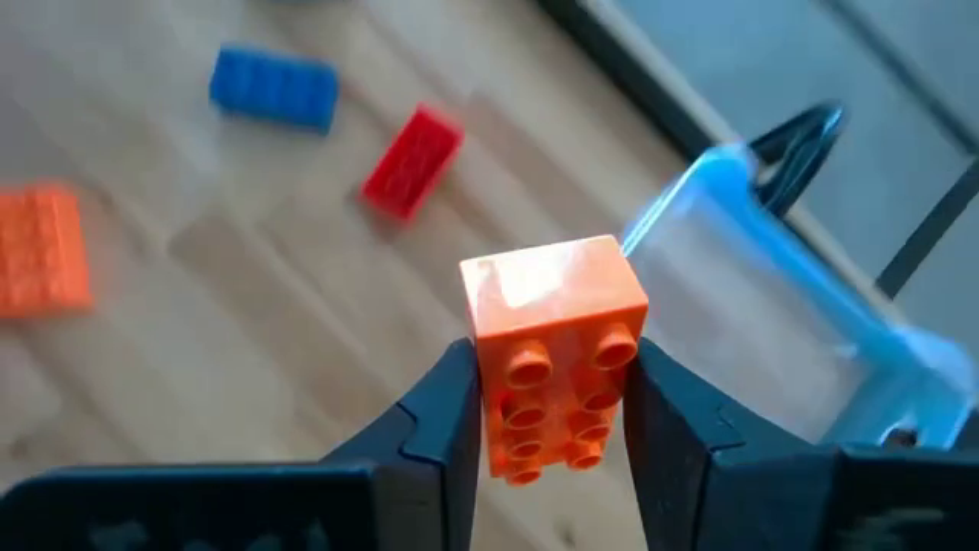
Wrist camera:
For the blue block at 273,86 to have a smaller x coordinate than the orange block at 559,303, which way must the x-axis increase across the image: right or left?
right

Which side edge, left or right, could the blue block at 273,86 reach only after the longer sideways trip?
right

